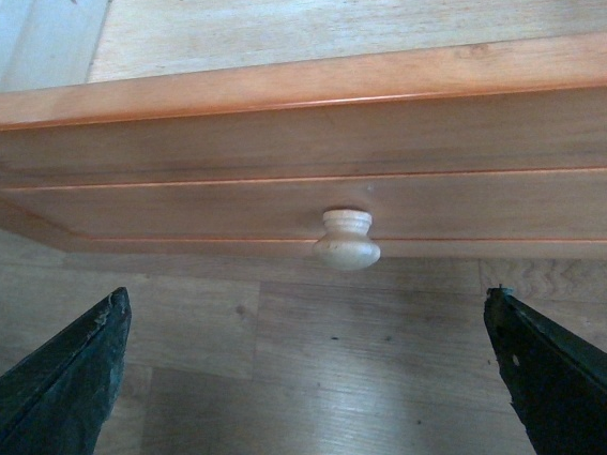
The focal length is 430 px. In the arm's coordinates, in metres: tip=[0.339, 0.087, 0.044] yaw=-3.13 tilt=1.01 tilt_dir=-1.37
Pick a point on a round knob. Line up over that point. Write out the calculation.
Round knob: at (346, 248)
Going straight down, the gripper lands at: (377, 389)
Offset right in the picture ≈ 0.008 m (measured in the arm's xy plane; from this camera angle, the point appears left of the landing spot)
Offset up in the picture ≈ 0.027 m
Picture right, in the arm's axes = (cos(yaw), sin(yaw)) = (cos(-3.13), sin(-3.13)) = (-1.000, -0.012)
Picture up, in the arm's axes = (-sin(yaw), cos(yaw)) = (0.012, -1.000)
Move = offset right · picture right + offset up · picture up = 0.008 · (-1.000, -0.012) + 0.027 · (0.012, -1.000) = (-0.008, -0.027) m
Goal = tip + move = (0.339, 0.087) + (-0.008, -0.027) = (0.331, 0.060) m
Distance to move = √((-0.008)² + (-0.027)²) = 0.028 m
Lined up before the move (within 0.02 m)? 0.028 ≥ 0.02, so no
